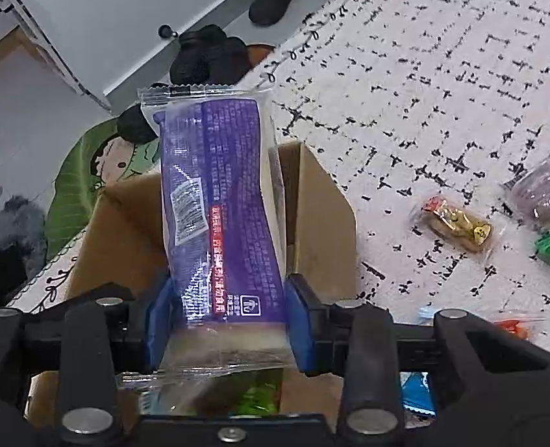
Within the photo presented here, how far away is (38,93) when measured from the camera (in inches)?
65.28

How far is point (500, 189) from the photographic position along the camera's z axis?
1.011ft

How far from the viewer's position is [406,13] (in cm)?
44.5

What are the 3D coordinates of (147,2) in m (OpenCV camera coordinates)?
(-0.367, -0.636, 1.266)

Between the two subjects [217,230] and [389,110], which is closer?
[217,230]

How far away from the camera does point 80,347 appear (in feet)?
0.25

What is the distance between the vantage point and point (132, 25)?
4.187 feet

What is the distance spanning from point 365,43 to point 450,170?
0.18 metres

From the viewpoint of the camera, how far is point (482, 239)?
28.2 cm

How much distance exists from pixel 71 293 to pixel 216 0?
1351mm

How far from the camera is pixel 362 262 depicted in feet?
1.06

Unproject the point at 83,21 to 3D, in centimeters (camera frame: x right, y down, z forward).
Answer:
(-52.6, -55.0, 117.8)

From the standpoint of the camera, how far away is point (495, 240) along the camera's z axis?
0.29 meters

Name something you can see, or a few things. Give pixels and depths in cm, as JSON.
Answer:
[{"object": "cardboard box", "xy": [321, 203], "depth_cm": 25.9}]

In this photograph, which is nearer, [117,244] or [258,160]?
[258,160]

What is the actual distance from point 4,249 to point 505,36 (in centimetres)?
125.2

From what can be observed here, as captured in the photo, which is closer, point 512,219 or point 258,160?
point 258,160

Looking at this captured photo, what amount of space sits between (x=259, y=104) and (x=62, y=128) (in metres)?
1.45
